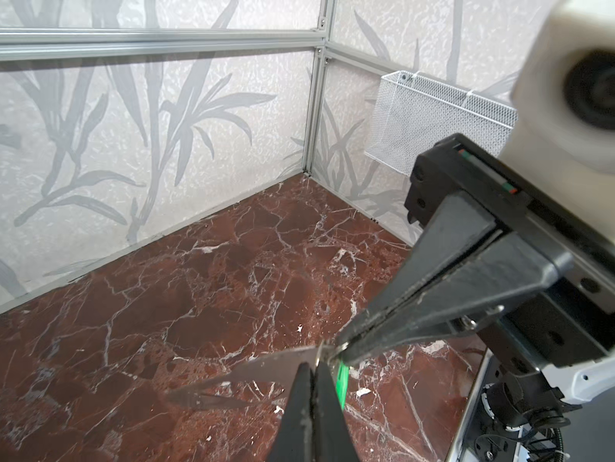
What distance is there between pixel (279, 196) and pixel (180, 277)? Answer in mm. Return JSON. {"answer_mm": 370}
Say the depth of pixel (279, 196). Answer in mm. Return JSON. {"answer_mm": 829}
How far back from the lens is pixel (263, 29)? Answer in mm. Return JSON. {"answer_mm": 617}
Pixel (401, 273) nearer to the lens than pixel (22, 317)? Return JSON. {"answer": true}
